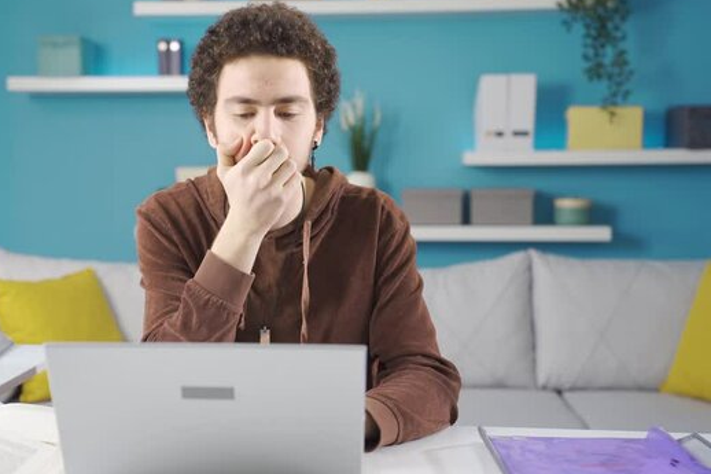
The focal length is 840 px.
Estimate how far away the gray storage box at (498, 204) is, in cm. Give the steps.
Edges: (469, 206), (534, 206)
Actual size ≈ 25.2 cm
Size in the image = 534 - 469 = 65 px
Distance from the camera = focal length * actual size / size in the image = 840 * 25.2 / 65 = 325.7 cm
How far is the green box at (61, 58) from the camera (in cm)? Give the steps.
Edges: (37, 56), (93, 55)
Actual size ≈ 22.6 cm
Size in the image = sqrt((93 - 37)^2 + (56 - 55)^2) = 56 px
Distance from the camera = focal length * actual size / size in the image = 840 * 22.6 / 56 = 339.0 cm
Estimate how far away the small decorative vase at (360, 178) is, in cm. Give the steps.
Edges: (346, 177), (375, 180)
Actual size ≈ 11.7 cm
Size in the image = sqrt((375 - 346)^2 + (180 - 177)^2) = 29 px
Distance from the camera = focal length * actual size / size in the image = 840 * 11.7 / 29 = 338.9 cm
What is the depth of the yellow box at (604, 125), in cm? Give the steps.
Edges: (566, 127), (643, 127)
Actual size ≈ 29.3 cm
Size in the image = 643 - 566 = 77 px
Distance from the camera = focal length * actual size / size in the image = 840 * 29.3 / 77 = 319.6 cm
